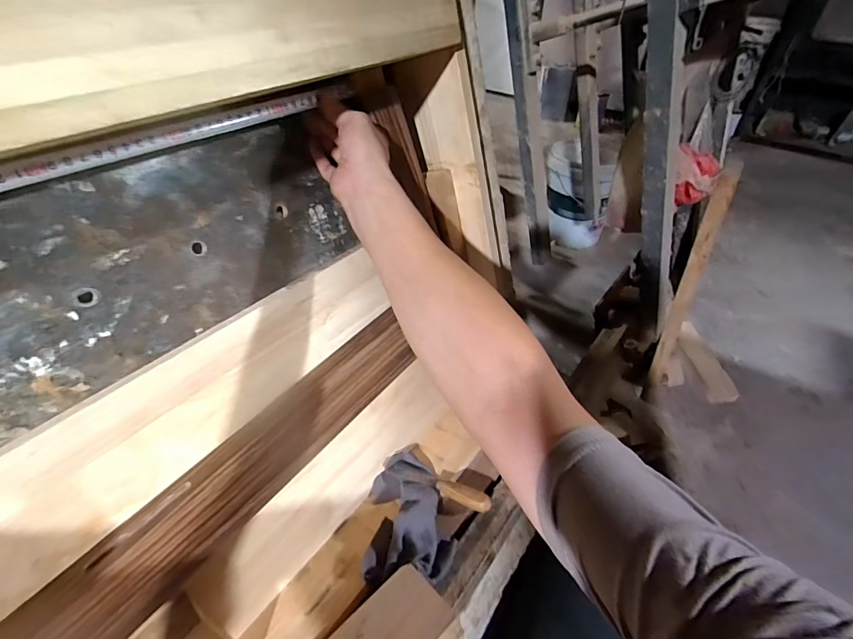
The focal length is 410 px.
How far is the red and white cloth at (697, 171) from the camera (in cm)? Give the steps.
Edge pixels: (687, 143), (687, 205)
Physical size: about 12.4 cm
Size in the image = 205 - 143 = 62 px
Distance = focal length * physical size / size in the image = 410 * 12.4 / 62 = 82.0 cm
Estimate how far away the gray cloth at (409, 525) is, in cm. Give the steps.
Edge pixels: (417, 445), (417, 570)
Physical size: about 18.2 cm
Size in the image = 570 - 445 = 125 px
Distance = focal length * physical size / size in the image = 410 * 18.2 / 125 = 59.7 cm
